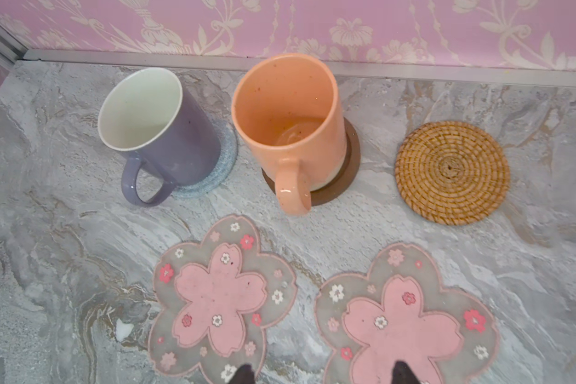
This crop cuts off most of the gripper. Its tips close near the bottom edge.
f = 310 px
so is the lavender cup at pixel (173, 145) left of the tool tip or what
Yep.
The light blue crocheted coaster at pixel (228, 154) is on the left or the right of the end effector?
Left.
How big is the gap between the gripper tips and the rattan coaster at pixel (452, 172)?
Looks like 26.3 cm.
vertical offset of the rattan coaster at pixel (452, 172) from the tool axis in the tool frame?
Move 2.5 cm down.
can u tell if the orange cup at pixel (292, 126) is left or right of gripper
That's left.
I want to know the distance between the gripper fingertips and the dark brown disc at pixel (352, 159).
Roughly 25.3 cm.
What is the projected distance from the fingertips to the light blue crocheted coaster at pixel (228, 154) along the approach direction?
28.6 cm.
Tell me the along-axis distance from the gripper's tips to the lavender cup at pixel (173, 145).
Around 22.2 cm to go.
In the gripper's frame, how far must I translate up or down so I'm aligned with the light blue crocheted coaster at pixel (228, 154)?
The gripper should go 2.8 cm down.
